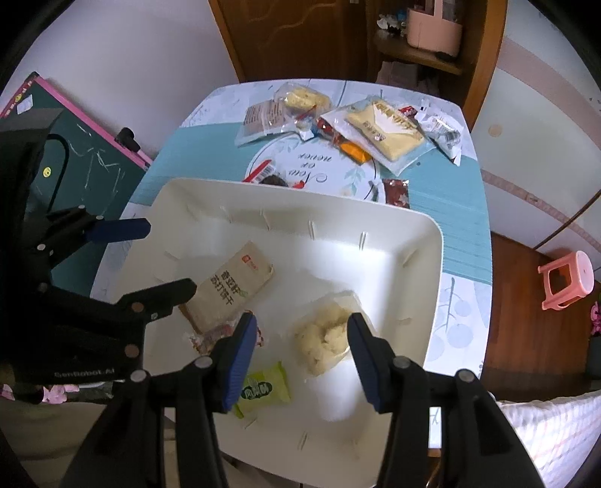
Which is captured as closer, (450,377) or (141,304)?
(450,377)

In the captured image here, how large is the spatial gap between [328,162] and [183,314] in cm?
29.7

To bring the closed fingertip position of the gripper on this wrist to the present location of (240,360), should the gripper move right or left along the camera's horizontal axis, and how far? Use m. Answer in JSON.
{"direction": "left", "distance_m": 0.026}

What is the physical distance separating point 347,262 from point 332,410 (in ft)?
0.555

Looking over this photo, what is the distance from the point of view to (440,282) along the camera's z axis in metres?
0.153

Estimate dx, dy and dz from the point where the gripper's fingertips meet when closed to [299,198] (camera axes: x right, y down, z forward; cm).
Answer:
(-0.3, -9.5, 8.8)

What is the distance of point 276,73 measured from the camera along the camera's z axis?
110.0 cm

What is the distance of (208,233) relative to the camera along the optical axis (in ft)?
1.008

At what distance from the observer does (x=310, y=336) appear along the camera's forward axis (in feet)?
0.700

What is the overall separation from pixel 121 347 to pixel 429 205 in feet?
1.136

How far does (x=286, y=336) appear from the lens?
243 mm

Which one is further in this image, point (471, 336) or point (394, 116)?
point (394, 116)

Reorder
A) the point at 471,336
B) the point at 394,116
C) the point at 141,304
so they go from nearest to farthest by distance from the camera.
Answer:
the point at 141,304, the point at 471,336, the point at 394,116

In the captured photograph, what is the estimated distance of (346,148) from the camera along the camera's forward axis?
0.312 m

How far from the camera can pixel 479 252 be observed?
0.788 feet

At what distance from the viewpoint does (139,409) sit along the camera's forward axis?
0.047m

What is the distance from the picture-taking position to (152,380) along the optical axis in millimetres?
65

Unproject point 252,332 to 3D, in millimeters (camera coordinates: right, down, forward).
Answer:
(-24, 37, 109)

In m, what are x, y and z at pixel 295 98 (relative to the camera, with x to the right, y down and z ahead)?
(-0.010, -0.280, 0.331)

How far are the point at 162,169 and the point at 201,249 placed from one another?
0.254 m

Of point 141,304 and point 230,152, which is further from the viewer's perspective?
point 230,152

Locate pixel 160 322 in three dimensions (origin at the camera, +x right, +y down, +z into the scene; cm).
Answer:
(-19.8, 8.9, 27.0)

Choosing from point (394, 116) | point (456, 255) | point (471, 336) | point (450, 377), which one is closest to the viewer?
point (450, 377)

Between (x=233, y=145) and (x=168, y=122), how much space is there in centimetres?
87.7

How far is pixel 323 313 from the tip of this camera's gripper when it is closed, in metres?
0.105

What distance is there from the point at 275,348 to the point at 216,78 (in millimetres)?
1495

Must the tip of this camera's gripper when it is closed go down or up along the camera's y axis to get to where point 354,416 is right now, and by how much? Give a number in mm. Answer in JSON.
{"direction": "down", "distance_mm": 132}
